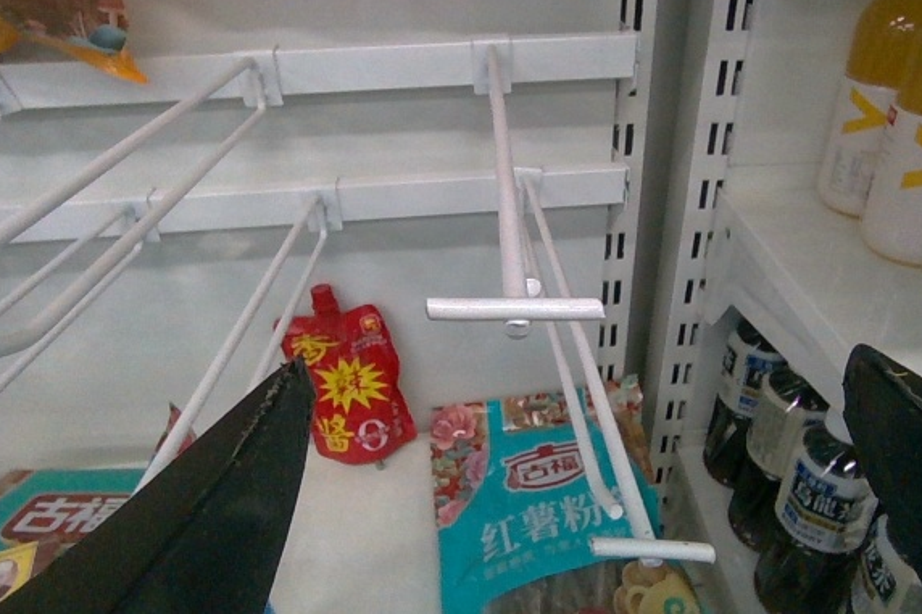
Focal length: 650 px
axial distance tip to the hooks at column 518, row 277 (cm): 6.0
lateral move to align with the hooks at column 518, row 277 (cm): 0.8 left
